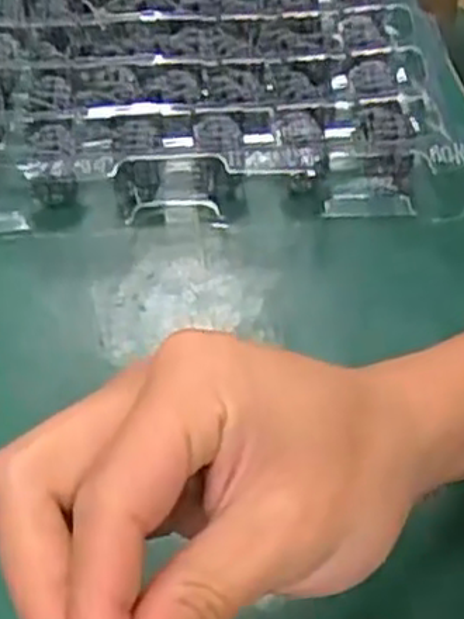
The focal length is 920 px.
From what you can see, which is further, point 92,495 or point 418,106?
point 418,106

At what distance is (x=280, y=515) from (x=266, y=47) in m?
0.35

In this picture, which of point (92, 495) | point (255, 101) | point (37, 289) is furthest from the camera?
point (255, 101)

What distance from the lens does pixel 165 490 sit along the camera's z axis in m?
0.20

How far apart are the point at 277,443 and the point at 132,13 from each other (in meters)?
0.37

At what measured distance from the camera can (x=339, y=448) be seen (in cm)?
22.7

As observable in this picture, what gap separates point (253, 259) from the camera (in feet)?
1.44

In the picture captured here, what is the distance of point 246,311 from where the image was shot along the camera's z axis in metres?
0.41

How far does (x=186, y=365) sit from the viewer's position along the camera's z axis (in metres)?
0.21

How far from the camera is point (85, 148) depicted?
17.78 inches

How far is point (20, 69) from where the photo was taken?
0.50 meters

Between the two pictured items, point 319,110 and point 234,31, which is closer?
point 319,110

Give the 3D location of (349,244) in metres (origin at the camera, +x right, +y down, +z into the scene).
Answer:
(0.057, -0.031, 0.443)

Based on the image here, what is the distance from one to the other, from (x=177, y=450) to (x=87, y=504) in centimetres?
2.3

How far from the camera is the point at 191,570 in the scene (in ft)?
0.68

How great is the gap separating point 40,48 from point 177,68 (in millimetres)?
78

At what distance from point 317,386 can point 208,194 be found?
24.2 cm

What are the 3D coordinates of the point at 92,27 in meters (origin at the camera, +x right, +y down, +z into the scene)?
(-0.079, -0.159, 0.523)

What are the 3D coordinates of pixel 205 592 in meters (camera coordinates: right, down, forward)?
(-0.006, 0.063, 0.205)

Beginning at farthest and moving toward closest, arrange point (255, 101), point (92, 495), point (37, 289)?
point (255, 101) > point (37, 289) > point (92, 495)

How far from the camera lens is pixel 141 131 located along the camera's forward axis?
0.46 metres

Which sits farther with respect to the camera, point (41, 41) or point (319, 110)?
point (41, 41)

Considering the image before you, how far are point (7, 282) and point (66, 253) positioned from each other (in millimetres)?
32
